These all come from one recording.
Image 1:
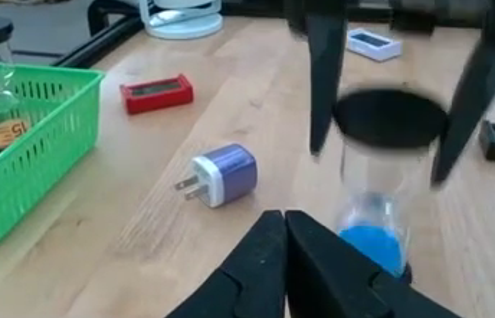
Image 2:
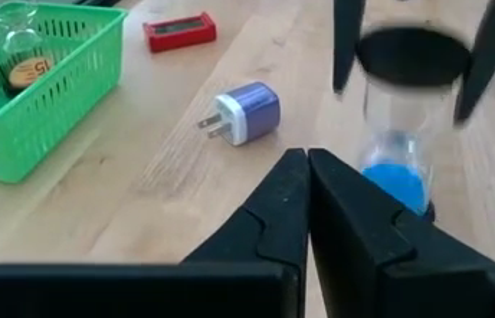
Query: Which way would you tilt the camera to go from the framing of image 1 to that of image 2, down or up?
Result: down
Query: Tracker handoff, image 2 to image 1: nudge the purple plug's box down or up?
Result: down
